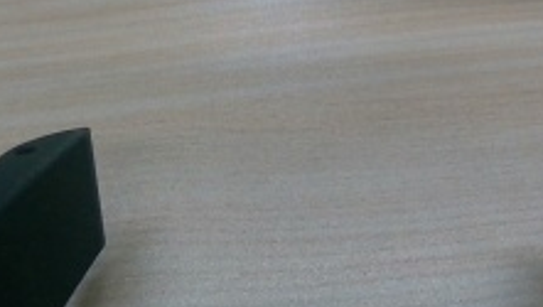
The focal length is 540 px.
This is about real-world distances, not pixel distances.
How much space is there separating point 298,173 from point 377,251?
0.024m

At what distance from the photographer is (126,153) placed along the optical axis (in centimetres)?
12.0

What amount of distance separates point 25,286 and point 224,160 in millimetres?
55

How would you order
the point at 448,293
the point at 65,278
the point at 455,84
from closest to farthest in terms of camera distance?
the point at 65,278 < the point at 448,293 < the point at 455,84

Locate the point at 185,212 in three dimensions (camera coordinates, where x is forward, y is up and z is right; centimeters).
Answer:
(11.3, -1.2, -1.7)

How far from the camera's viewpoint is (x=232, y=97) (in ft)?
0.417

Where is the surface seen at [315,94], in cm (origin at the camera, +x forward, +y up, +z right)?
(12.7, 1.4, 1.1)

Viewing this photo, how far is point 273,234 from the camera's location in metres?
0.110

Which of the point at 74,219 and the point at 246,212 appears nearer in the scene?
the point at 74,219

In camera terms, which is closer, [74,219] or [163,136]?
[74,219]

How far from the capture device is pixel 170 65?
132 mm

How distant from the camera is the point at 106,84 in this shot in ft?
0.425

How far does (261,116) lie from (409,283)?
0.049 m

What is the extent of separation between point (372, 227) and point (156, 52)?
0.068m

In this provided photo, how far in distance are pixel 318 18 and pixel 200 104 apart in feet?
0.131

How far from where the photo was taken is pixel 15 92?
0.129 m

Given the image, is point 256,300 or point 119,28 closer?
point 256,300

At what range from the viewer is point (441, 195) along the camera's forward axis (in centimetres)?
11.4

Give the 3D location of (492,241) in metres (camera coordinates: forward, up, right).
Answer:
(0.108, -0.018, 0.045)

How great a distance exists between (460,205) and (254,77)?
0.184 ft

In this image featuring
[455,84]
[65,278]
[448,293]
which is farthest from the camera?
[455,84]

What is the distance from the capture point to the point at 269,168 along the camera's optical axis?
0.118m

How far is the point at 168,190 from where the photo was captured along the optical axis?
116 mm
